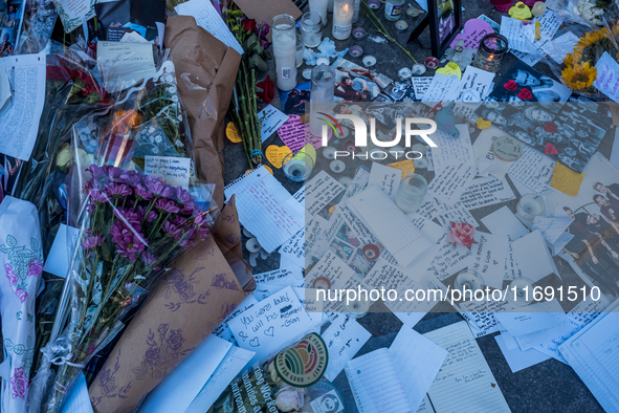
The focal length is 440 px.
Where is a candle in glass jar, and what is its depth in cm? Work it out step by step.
Pixel: (285, 50)
Edges: (283, 15), (287, 90)
Size in the image = √((287 − 283)² + (90 − 15)²) = 75 px
Real size ≈ 17.1 cm
Depth = focal length × real size ÷ size in the image = 440 × 17.1 ÷ 75 = 100.3 cm
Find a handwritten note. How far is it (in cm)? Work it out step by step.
Pixel: (270, 323)
Edges: (237, 341), (303, 307)
Size in the image = √((303 − 237)² + (341 − 307)²) = 74 px
Real size ≈ 14.1 cm
Depth = focal length × real size ÷ size in the image = 440 × 14.1 ÷ 74 = 83.8 cm
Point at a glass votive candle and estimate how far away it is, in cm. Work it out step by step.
Pixel: (490, 52)
Edges: (482, 69), (500, 35)
Size in the image = √((500 − 482)² + (69 − 35)²) = 38 px
Real size ≈ 9.8 cm
Depth = focal length × real size ÷ size in the image = 440 × 9.8 ÷ 38 = 113.5 cm
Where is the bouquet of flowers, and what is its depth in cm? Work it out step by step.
Pixel: (248, 82)
Edges: (240, 11), (252, 168)
Size in the image = √((252 − 240)² + (168 − 11)²) = 157 px
Real size ≈ 37.3 cm
Depth = focal length × real size ÷ size in the image = 440 × 37.3 ÷ 157 = 104.5 cm
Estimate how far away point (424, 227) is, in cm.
95.0
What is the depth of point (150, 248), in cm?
68.6
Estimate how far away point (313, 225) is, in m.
0.951
